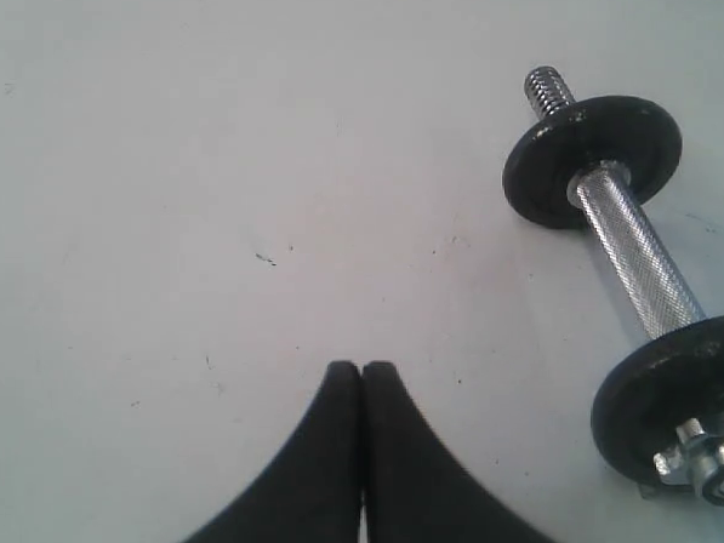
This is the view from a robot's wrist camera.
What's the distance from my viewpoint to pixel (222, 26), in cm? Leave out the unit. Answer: 51.8
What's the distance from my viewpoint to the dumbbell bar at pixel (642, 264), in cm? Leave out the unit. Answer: 26.6
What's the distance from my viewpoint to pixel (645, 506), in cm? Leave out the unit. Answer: 24.9
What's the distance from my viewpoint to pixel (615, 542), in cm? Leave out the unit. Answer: 24.0
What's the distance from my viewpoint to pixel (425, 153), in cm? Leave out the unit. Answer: 40.5
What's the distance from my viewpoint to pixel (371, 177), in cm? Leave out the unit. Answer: 38.1
